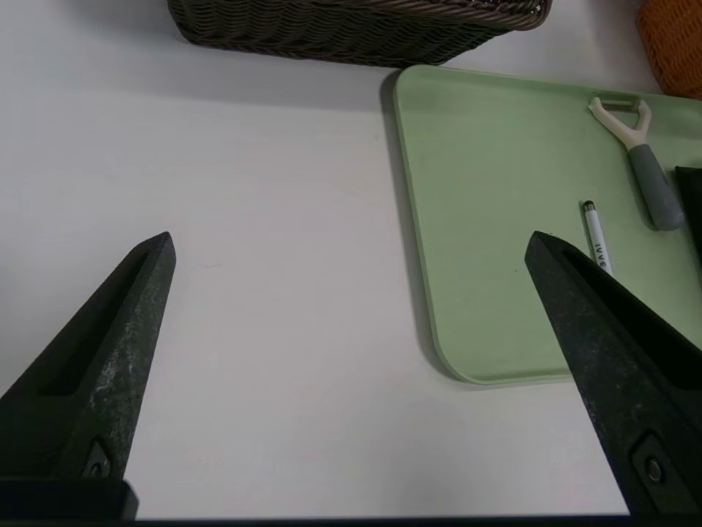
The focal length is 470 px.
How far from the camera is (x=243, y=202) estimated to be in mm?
325

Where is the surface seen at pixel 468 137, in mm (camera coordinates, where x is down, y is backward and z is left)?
(-106, -408, -99)

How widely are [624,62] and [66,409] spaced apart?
0.604m

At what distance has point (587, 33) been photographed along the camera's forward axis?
1.685 feet

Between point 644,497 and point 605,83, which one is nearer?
point 644,497

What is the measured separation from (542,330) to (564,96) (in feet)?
0.774

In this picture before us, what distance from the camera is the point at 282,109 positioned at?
1.180 feet

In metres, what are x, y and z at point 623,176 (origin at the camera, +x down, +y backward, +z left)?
(-0.081, -0.455, -0.251)

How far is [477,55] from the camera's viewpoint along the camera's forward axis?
0.449 m

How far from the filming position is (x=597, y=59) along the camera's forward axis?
1.653 ft

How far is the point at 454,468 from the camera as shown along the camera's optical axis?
12.55 inches

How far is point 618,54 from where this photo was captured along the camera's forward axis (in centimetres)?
51.8

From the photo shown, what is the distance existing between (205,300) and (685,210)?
44.7cm

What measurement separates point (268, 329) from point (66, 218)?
0.146m

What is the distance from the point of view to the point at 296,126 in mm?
359

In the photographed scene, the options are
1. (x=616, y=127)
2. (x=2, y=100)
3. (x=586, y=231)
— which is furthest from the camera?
(x=616, y=127)

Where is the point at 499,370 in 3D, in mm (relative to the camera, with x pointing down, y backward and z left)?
(77, -350, -106)

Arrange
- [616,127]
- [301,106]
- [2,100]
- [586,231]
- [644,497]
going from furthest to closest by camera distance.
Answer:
[616,127] > [586,231] > [301,106] > [2,100] > [644,497]

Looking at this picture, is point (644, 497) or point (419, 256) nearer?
point (644, 497)

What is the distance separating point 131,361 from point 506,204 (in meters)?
0.361

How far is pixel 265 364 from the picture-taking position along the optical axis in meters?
0.298

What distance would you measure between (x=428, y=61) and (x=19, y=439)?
40.8 centimetres

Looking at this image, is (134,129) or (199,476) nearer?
(199,476)
